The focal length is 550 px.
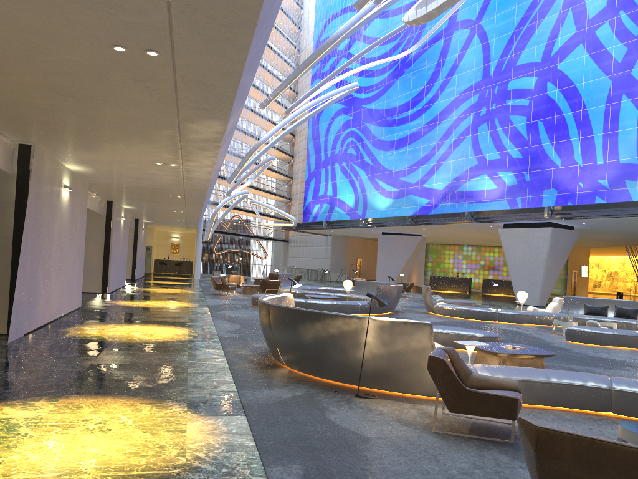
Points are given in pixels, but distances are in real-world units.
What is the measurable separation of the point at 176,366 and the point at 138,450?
353 centimetres

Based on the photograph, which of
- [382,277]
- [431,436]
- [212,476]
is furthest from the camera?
[382,277]

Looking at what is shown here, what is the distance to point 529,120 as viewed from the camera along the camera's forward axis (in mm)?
28128

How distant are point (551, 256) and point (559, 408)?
2220cm

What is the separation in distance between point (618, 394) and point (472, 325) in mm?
10123

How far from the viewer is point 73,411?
5556mm

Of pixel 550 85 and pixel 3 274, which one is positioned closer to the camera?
pixel 3 274

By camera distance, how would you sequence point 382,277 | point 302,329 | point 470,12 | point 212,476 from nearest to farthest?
point 212,476 < point 302,329 < point 470,12 < point 382,277

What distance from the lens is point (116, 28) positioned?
4.54m

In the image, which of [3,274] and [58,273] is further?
[58,273]

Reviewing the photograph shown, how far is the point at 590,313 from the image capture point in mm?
17703

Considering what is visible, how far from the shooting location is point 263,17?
449 cm

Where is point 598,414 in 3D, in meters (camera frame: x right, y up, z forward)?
(3.36, -1.87, 6.63)

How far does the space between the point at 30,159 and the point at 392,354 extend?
24.5 feet

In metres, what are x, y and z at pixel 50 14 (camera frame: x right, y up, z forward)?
(-2.11, 1.91, 4.34)

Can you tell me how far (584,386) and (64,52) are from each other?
671cm

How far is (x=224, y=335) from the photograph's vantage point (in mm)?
11437

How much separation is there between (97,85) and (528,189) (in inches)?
1004

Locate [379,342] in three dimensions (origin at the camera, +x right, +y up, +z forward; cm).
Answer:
(75, -104, 685)

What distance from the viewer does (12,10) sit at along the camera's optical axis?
14.1 ft

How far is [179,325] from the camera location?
12.6m

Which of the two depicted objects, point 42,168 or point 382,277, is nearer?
point 42,168

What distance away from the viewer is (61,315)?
42.4ft
